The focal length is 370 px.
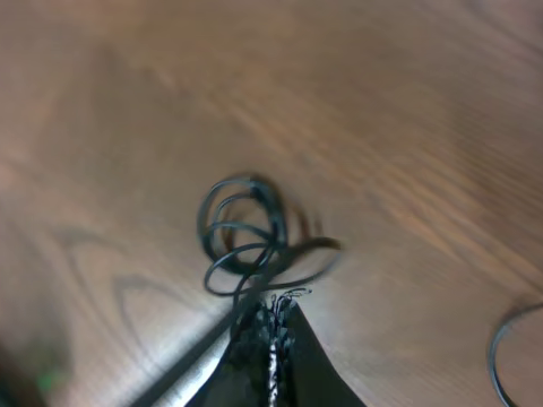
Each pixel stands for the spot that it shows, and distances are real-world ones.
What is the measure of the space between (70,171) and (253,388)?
17.88 inches

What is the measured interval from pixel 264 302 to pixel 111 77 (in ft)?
1.081

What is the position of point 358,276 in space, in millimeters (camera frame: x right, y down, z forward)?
(81, 69, 347)

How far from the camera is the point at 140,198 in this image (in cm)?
41.0

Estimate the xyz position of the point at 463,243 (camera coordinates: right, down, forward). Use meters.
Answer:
(0.173, 0.036, 0.333)

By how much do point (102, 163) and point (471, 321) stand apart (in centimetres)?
41.7

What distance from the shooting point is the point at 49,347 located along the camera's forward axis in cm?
40.3

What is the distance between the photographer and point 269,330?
0.076 meters

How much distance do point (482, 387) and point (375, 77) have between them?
0.989ft

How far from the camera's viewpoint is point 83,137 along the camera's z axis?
0.441 meters

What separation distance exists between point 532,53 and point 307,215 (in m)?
0.264

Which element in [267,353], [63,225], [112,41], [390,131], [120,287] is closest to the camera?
[267,353]

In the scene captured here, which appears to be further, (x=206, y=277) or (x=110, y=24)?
(x=110, y=24)

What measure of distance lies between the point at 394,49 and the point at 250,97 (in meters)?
0.158

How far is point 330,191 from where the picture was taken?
1.203 ft

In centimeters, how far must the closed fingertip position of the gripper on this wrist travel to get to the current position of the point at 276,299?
27.1

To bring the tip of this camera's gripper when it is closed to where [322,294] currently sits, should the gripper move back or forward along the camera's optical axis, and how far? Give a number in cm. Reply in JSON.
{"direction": "forward", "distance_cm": 25.6}

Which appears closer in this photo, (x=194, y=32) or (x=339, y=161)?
(x=339, y=161)

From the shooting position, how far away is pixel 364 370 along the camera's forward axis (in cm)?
33.2

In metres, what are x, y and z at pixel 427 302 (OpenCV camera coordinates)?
(0.139, 0.089, 0.331)

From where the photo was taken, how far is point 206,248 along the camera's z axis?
38.4 cm

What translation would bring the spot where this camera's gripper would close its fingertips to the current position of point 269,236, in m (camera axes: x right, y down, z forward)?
(0.000, -0.001, 0.277)

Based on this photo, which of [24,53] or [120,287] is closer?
[120,287]

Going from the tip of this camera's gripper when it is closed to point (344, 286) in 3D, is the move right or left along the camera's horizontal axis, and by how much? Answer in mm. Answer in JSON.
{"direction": "right", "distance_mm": 71}

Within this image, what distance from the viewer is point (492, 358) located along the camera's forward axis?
0.313m

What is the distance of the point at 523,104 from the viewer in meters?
0.344

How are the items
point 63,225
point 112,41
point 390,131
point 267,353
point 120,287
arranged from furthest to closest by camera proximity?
point 112,41 → point 63,225 → point 120,287 → point 390,131 → point 267,353
